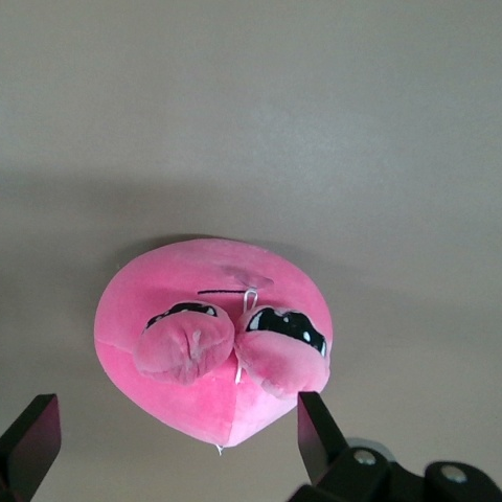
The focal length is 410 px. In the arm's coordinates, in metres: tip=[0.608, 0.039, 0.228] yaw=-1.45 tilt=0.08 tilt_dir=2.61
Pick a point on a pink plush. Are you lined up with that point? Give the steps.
Pink plush: at (218, 341)
Where the gripper would land: (186, 361)
Offset right in the picture: about 0.016 m
Offset up in the picture: about 0.007 m
Picture right, in the arm's axes = (cos(yaw), sin(yaw)) = (cos(-1.45), sin(-1.45)) = (0.121, -0.993)
Picture up, in the arm's axes = (-sin(yaw), cos(yaw)) = (0.993, 0.121)
Move = offset right * picture right + offset up * picture up = 0.016 * (0.121, -0.993) + 0.007 * (0.993, 0.121) = (0.009, -0.015) m
New position = tip + move = (0.608, 0.039) + (0.009, -0.015) = (0.617, 0.024) m
Distance to move = sqrt(0.009^2 + (-0.015)^2) = 0.017 m
Lined up (within 0.02 m)? 0.017 < 0.02, so yes
